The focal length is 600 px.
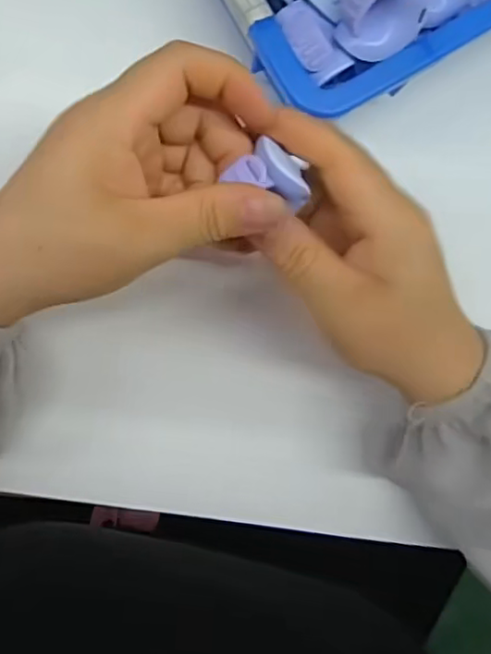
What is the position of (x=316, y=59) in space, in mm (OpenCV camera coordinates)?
(32, -122, 262)

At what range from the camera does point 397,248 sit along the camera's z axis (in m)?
0.23

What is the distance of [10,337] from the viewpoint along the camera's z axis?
0.798 ft

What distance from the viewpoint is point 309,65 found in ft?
0.86

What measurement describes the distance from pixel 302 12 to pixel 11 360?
0.670ft

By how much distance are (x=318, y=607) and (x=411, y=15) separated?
0.946 ft

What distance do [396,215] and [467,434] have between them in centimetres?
9.5

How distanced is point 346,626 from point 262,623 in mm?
42

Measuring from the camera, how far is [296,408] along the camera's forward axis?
338mm

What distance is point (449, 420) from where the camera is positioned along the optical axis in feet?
0.87

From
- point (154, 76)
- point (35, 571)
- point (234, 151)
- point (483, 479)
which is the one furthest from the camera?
point (35, 571)

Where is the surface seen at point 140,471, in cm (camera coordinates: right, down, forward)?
(-5.7, 7.4, 32.8)

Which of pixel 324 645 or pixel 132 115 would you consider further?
pixel 324 645

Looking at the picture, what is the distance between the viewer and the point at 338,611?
0.33m

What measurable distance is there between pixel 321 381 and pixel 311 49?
0.17 meters

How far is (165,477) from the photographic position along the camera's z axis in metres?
0.33

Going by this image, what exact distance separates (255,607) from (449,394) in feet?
0.52

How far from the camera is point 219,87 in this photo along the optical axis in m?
0.20

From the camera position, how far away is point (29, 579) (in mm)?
309

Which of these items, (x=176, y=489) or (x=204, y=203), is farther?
(x=176, y=489)

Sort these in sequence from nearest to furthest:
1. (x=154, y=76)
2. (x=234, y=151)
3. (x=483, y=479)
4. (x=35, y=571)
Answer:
(x=154, y=76), (x=234, y=151), (x=483, y=479), (x=35, y=571)

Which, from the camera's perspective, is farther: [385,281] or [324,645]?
[324,645]

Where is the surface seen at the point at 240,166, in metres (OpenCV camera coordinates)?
(-0.002, -0.062, 0.223)
